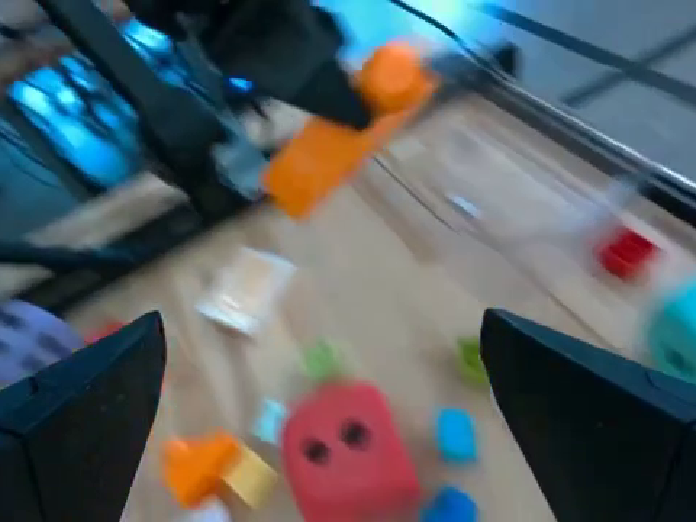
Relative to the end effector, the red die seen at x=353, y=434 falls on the right.
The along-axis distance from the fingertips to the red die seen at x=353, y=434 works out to 16 cm.
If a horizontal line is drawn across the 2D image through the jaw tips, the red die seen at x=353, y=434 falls below it.
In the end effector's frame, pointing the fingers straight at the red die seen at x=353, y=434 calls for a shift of 3 cm to the right and 16 cm down.
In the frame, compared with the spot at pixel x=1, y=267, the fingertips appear lower.
